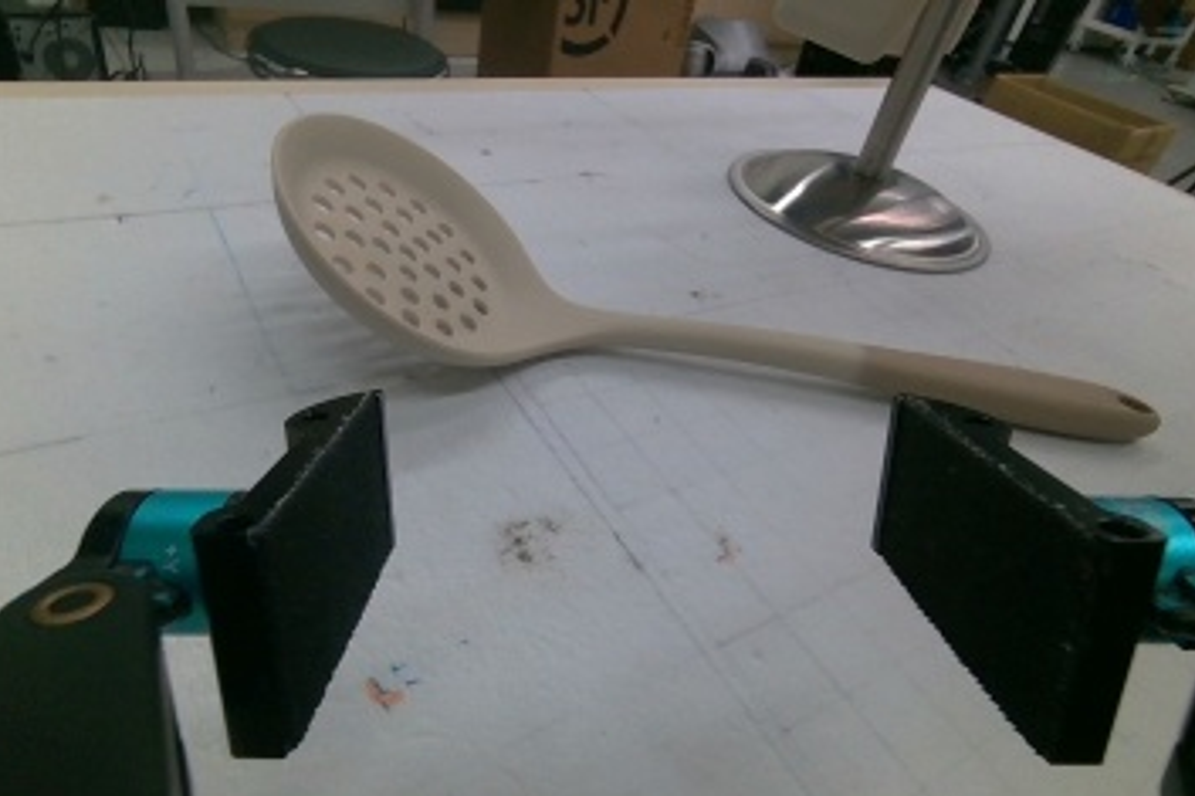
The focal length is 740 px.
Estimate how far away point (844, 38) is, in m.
0.318
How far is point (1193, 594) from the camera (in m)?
0.069
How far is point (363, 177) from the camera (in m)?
0.255
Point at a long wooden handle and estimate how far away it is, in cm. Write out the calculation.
Position in the image: (1037, 398)
Endpoints: (590, 313), (1158, 424)
Size in pixels = sqrt((1158 - 590)^2 + (424 - 313)^2) = 579 px
True size ≈ 21.3 cm
Depth = focal length * true size / size in pixels = 740 * 21.3 / 579 = 27.2 cm
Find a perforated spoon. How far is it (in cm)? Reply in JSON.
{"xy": [407, 245], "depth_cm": 25.1}
